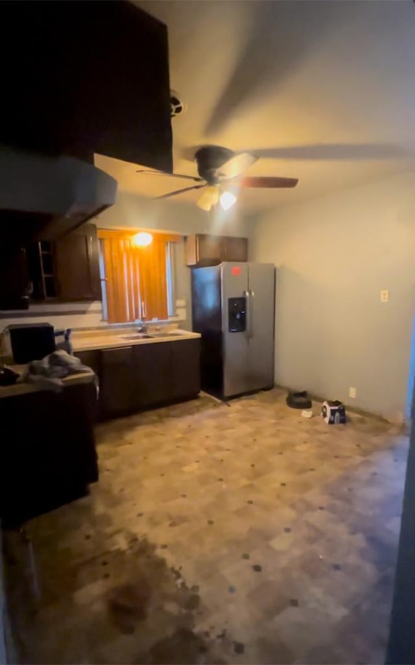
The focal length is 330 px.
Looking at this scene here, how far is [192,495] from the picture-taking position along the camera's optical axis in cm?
229

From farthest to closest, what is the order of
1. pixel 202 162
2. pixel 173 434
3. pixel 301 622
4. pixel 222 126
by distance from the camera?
1. pixel 173 434
2. pixel 202 162
3. pixel 222 126
4. pixel 301 622

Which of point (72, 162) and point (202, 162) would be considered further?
point (202, 162)

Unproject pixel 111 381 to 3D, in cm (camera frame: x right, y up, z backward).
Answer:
(-99, -51, -346)

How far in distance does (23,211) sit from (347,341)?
3.51 meters

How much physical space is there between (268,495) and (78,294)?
2531mm

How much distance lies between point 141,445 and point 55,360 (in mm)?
1217

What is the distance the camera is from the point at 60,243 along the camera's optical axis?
323cm

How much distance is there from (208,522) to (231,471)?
571mm

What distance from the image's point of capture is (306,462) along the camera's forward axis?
2684mm

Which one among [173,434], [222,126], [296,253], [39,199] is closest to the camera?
[39,199]

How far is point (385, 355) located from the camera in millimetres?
3338

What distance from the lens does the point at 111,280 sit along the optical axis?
3.85m

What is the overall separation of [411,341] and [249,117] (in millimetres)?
2423

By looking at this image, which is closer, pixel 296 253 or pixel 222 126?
pixel 222 126

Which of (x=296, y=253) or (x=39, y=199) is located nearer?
(x=39, y=199)

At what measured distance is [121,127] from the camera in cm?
99

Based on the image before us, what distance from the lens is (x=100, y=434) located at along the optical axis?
10.7ft

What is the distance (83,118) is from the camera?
891mm

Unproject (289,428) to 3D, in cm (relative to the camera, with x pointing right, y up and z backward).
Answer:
(81, -95, -329)

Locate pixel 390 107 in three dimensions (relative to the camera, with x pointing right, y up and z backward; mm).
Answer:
(1040, 1286, -1907)

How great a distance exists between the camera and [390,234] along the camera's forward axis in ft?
10.5

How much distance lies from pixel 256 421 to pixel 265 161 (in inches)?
96.3
